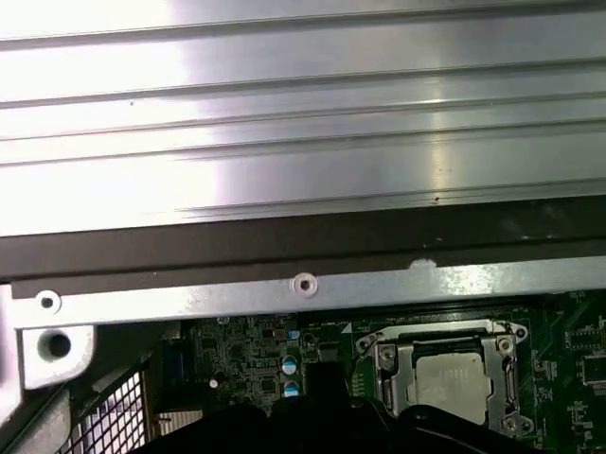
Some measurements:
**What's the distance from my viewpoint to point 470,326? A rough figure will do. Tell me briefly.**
Along the camera's viewing axis, point 470,326 is 22 cm out.

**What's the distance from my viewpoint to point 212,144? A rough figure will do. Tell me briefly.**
Along the camera's viewing axis, point 212,144 is 24 cm out.

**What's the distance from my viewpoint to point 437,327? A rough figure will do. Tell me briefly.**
Along the camera's viewing axis, point 437,327 is 22 cm out.

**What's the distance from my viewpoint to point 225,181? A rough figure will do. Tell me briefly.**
Along the camera's viewing axis, point 225,181 is 24 cm out.

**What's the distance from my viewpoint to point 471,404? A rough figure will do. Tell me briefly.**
Along the camera's viewing axis, point 471,404 is 22 cm out.

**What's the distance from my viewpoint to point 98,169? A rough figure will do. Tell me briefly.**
Along the camera's viewing axis, point 98,169 is 24 cm out.

